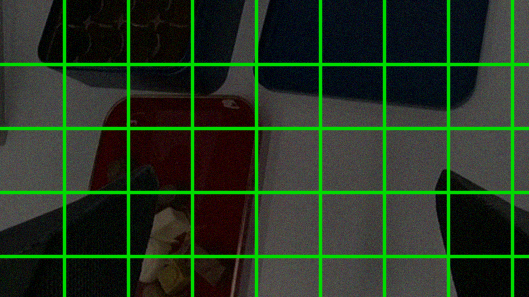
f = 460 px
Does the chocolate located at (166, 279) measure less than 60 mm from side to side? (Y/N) Y
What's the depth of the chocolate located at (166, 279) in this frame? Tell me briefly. About 369 mm from the camera.
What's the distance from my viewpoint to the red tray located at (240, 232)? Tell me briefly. Approximately 359 mm.
